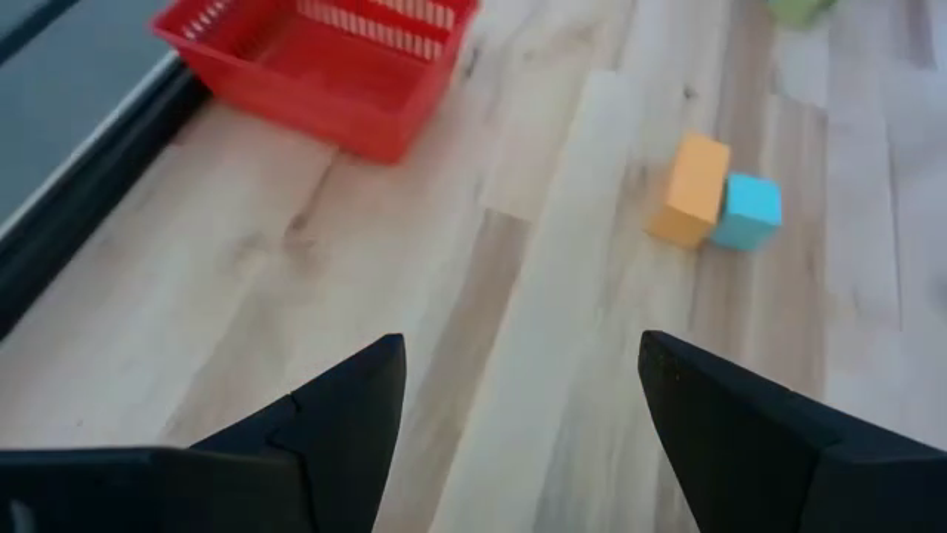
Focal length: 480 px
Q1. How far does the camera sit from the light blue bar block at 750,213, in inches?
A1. Close to 10.4 inches.

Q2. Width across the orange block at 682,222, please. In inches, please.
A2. Just about 1.3 inches.

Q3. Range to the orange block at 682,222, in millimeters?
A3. Around 270 millimeters.

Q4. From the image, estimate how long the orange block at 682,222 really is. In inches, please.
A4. I'd say 2.7 inches.

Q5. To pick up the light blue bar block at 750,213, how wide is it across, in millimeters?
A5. About 32 millimeters, judging by the image.

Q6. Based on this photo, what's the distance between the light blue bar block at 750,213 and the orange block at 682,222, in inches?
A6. Estimated: 1.4 inches.

